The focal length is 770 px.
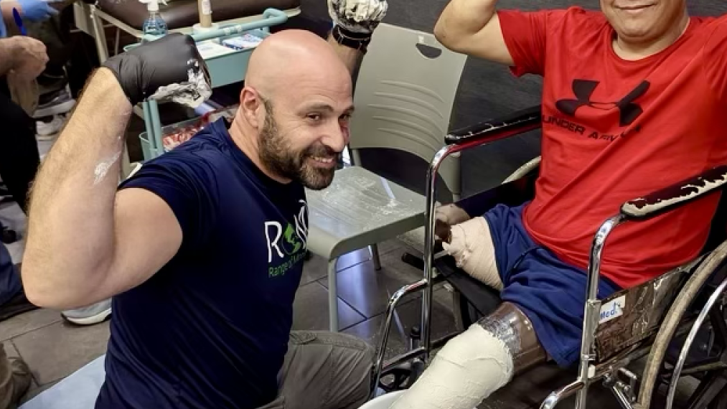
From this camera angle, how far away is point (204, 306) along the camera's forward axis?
1334 millimetres

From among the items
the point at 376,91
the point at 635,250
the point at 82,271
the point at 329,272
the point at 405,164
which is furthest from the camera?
the point at 405,164

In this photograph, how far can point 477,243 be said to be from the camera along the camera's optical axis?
1781 mm

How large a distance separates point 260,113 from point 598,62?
819 mm

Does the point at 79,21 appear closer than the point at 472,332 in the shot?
No

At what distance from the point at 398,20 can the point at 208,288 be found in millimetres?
1606

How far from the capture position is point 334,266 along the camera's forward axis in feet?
6.60

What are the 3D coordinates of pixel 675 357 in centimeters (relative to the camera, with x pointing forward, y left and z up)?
(188, -78, -38)

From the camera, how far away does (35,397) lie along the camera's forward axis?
7.29ft

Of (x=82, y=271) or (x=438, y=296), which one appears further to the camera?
(x=438, y=296)

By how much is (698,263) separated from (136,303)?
3.64 feet

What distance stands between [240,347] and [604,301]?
0.69m

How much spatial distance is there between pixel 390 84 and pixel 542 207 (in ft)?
2.56

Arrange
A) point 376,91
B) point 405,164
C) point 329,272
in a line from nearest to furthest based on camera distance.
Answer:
point 329,272, point 376,91, point 405,164

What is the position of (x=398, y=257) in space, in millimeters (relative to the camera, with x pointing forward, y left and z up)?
(2887, -132, -201)

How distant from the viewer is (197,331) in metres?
1.35

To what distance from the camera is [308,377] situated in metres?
1.72

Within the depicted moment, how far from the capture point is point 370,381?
1850 millimetres

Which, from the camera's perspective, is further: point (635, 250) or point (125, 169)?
point (125, 169)

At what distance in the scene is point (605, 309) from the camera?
1.45 m

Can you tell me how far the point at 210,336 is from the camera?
1.37m

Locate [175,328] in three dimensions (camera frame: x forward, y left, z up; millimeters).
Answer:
(1329, 320, -213)

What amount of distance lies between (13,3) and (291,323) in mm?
1474
